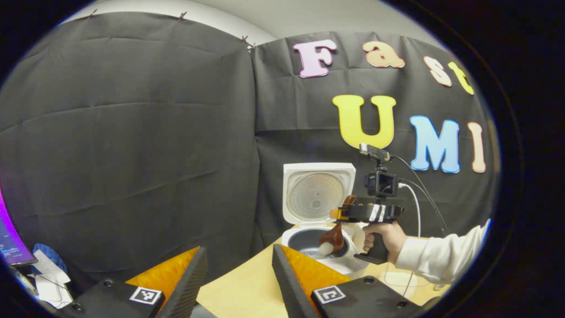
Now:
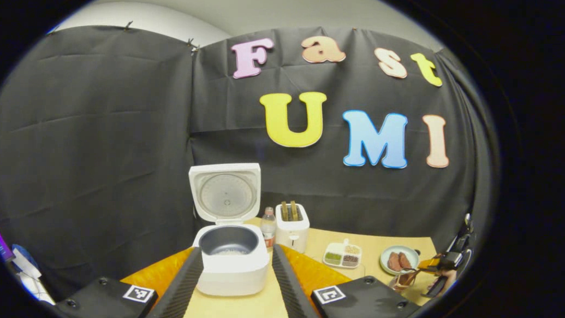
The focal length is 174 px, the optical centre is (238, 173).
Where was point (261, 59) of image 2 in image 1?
[327, 60]
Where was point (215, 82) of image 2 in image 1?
[280, 80]
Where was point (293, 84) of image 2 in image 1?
[363, 87]
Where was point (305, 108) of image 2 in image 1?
[377, 111]
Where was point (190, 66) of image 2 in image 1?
[250, 63]
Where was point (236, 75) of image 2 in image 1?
[303, 74]
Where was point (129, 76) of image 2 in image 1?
[192, 66]
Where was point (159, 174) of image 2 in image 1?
[225, 173]
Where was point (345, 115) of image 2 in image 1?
[412, 119]
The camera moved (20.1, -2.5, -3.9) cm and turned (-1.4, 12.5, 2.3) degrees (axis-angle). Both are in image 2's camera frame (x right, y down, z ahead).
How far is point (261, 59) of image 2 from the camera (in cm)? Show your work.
In image 1: (327, 60)
Lens distortion: too large to triangulate
Depth by eye: about 88.6 cm
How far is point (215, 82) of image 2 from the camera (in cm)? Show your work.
In image 1: (280, 80)
Lens distortion: too large to triangulate
Depth by eye: about 108.4 cm
